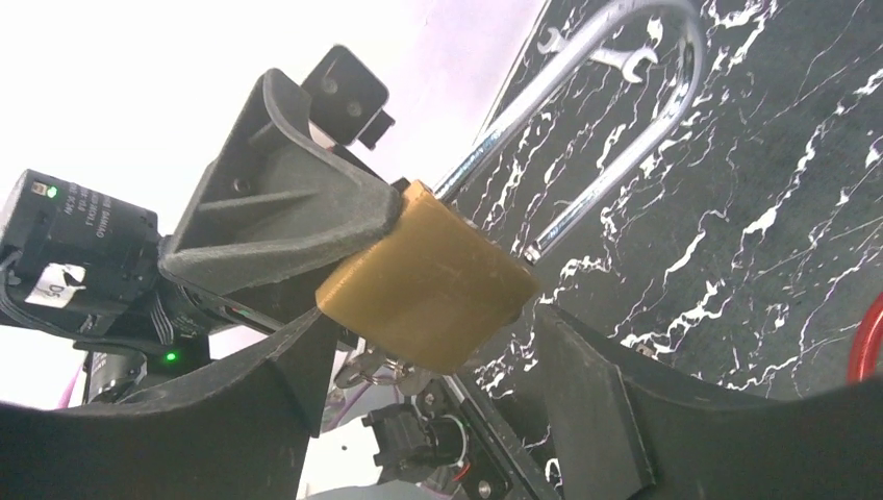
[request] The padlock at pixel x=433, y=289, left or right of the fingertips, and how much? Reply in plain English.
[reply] Looks like 0.005 m to the right.
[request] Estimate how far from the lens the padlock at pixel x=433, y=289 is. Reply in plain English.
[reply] Roughly 0.130 m from the viewpoint.
